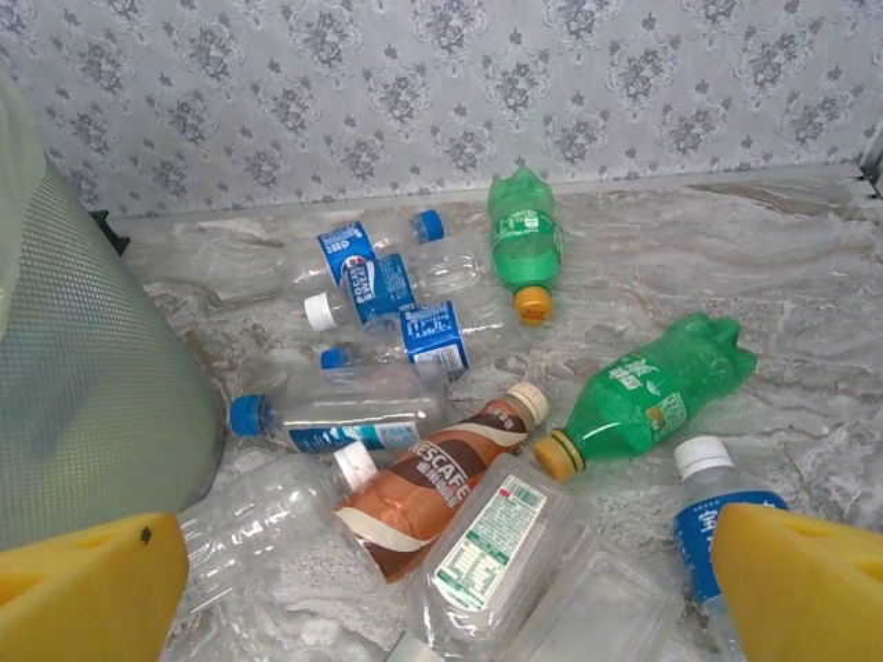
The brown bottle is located 9.4 inches from the end effector's fingertips.
